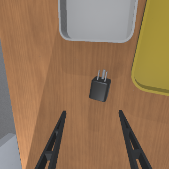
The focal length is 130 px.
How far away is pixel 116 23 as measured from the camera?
0.197m

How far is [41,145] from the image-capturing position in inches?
13.38

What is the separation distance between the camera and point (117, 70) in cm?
22.0

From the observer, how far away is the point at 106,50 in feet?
0.709

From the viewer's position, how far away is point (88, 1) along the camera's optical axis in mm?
201

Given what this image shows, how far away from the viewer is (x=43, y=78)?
27.5cm

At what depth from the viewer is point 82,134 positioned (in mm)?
286

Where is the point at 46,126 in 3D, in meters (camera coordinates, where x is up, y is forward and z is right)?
(-0.102, 0.314, -0.091)

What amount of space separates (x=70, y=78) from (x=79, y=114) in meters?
0.082

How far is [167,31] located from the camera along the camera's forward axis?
17.7 cm

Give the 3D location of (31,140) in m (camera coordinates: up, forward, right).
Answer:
(-0.147, 0.345, -0.138)

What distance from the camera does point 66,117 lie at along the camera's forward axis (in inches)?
11.31

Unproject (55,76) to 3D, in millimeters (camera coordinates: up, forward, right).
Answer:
(17, 264, -58)
